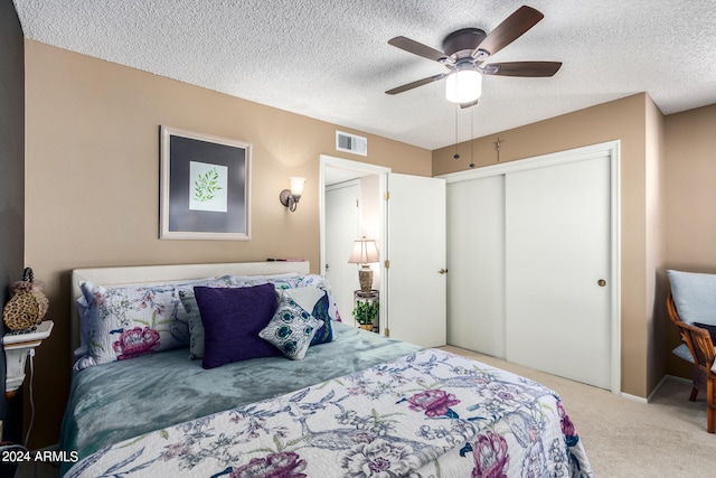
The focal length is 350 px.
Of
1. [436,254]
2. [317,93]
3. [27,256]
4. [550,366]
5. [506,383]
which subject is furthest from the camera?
[436,254]

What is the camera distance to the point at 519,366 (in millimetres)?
3617

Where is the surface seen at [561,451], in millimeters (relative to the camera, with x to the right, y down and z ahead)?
(807, 845, 1379)

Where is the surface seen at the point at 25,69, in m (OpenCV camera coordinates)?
(-1.95, -0.99, 2.04)

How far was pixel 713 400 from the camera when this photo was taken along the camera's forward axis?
2361 millimetres

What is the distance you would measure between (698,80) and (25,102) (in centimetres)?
454

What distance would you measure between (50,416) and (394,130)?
3.58 meters

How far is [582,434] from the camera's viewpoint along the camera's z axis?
92.4 inches

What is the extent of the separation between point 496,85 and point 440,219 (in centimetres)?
185

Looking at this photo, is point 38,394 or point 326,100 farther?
point 326,100

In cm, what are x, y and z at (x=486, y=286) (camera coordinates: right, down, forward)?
(148, 54, 401)

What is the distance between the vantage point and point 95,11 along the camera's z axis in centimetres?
183

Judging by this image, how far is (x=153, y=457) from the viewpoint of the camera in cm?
96

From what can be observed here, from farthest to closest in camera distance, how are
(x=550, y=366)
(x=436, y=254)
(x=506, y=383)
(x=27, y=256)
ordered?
(x=436, y=254)
(x=550, y=366)
(x=27, y=256)
(x=506, y=383)

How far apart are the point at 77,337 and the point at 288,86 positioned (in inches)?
86.9

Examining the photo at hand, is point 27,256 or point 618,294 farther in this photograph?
point 618,294

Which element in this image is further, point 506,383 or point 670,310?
point 670,310

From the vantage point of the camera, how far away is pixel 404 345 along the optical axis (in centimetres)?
205

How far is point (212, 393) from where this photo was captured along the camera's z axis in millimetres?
1401

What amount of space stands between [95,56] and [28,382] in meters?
2.05

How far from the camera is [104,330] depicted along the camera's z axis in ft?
5.91

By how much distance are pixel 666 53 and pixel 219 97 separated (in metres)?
3.14

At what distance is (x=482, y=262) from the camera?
405 centimetres
